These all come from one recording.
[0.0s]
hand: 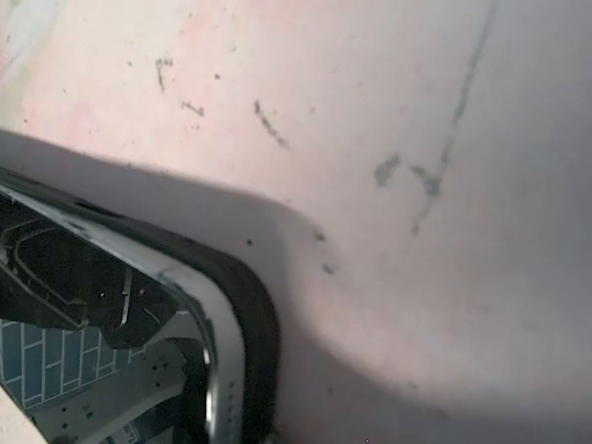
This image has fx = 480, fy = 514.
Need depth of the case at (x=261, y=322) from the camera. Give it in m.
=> About 0.094 m.
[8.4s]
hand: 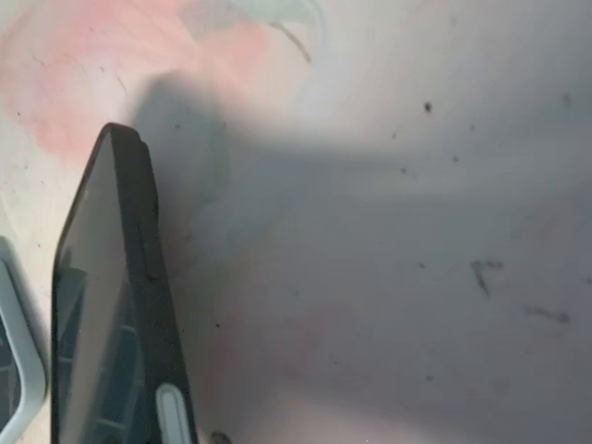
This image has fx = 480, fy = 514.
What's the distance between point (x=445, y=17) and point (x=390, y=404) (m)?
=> About 0.085 m.
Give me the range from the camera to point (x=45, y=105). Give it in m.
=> Its depth is about 0.194 m.
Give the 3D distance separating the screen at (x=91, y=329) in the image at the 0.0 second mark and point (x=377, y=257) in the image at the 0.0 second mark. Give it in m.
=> Roughly 0.069 m in a straight line.
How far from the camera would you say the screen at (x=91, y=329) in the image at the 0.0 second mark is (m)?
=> I'd estimate 0.110 m.
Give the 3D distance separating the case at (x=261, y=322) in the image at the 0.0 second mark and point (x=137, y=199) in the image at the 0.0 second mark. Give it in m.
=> That's roughly 0.044 m.
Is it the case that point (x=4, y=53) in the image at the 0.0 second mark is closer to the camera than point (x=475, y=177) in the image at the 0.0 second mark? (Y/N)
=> N.
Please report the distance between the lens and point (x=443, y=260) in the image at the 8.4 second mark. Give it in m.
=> It's 0.122 m away.
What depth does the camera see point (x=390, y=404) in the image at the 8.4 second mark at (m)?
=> 0.126 m, roughly.
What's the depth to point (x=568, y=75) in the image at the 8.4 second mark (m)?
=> Close to 0.112 m.
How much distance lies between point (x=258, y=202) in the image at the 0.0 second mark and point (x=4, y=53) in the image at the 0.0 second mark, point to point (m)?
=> Straight line: 0.116 m.
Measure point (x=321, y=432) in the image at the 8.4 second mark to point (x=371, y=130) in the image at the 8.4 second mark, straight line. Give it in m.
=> Around 0.072 m.
